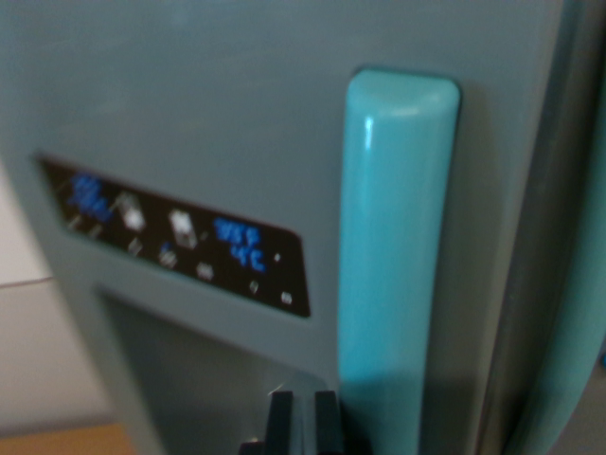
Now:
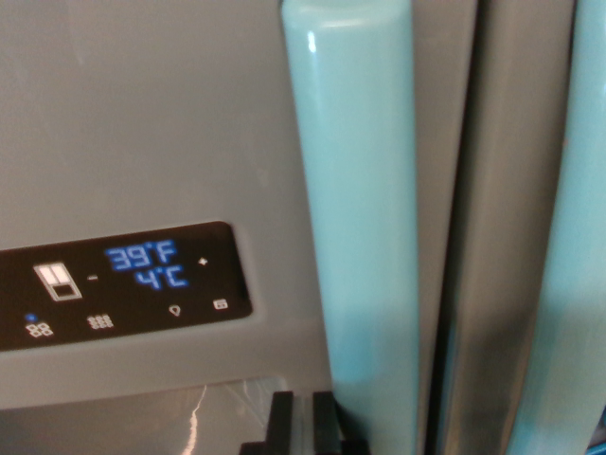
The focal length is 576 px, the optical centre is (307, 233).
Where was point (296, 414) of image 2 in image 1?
on the gripper
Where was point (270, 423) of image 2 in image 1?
on the gripper
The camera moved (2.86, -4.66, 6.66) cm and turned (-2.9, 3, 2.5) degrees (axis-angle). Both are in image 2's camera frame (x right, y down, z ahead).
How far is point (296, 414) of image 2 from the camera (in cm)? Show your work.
In image 1: it moves with the camera, so can't triangulate
Depth by eye ≈ 13.7 cm
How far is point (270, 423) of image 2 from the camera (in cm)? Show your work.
In image 1: it moves with the camera, so can't triangulate
Depth by eye ≈ 13.1 cm
